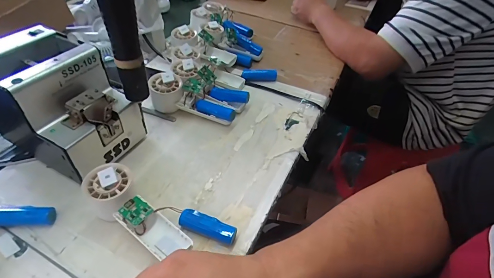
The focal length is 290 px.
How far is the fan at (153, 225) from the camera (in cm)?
35.6
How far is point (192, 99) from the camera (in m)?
0.486
